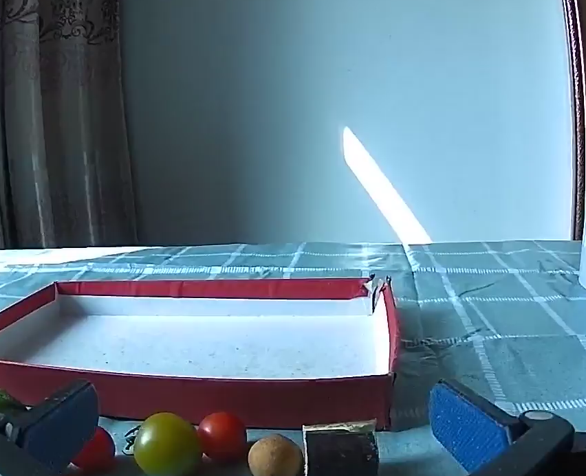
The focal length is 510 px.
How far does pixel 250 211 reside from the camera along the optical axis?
1378 mm

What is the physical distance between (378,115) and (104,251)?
72.4 cm

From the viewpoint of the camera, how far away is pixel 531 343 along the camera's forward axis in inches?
14.36

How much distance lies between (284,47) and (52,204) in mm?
727

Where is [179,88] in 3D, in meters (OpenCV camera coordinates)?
(-0.315, -0.424, 1.392)

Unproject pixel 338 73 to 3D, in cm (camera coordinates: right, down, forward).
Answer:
(11.3, -40.5, 121.9)

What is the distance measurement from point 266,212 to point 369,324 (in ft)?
3.131

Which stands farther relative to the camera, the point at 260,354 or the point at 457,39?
the point at 457,39

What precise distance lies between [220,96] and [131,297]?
0.989m

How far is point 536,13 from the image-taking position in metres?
0.991

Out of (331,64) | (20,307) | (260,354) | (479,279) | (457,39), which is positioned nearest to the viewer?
(260,354)

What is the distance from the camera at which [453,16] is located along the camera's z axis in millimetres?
1079

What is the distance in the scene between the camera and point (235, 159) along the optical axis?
4.486 feet

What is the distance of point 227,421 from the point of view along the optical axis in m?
0.250

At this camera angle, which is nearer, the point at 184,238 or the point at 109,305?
the point at 109,305

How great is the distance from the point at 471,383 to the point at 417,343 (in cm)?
7.6

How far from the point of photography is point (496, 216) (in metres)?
1.123

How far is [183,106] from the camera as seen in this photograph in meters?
1.397

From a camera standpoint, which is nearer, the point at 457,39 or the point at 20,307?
the point at 20,307

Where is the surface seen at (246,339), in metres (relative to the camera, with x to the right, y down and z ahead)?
(-0.037, 0.082, 0.408)

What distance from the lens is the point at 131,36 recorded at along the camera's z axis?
1.420 m

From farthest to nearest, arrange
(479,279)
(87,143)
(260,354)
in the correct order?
(87,143)
(479,279)
(260,354)

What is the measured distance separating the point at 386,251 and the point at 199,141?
0.838 meters
